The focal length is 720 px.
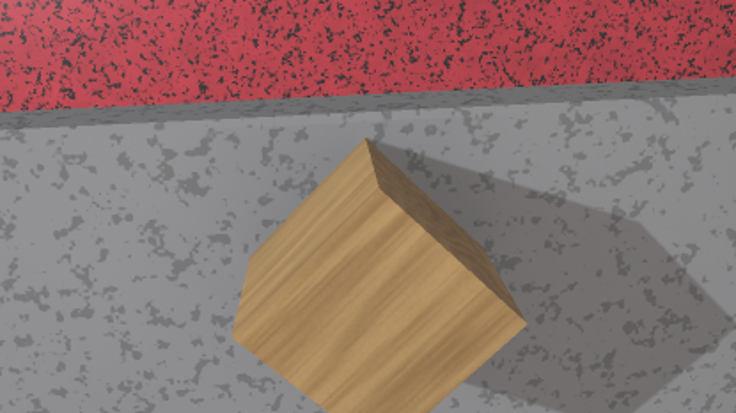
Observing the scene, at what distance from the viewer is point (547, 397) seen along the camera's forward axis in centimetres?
20.9

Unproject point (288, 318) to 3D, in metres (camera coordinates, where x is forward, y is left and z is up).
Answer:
(0.147, 0.017, -0.023)

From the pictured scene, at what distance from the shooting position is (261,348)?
0.487 feet

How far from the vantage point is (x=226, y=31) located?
1083 mm

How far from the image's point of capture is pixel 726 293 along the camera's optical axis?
0.202 m

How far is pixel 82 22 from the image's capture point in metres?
1.066

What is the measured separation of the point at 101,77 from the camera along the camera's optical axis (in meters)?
1.092

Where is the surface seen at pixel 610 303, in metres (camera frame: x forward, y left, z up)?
(0.200, -0.068, -0.027)

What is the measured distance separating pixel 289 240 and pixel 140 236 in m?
0.045

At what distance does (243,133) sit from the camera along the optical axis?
179 mm

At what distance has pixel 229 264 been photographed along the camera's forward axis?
18.9 centimetres

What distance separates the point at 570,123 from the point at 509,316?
5.9cm
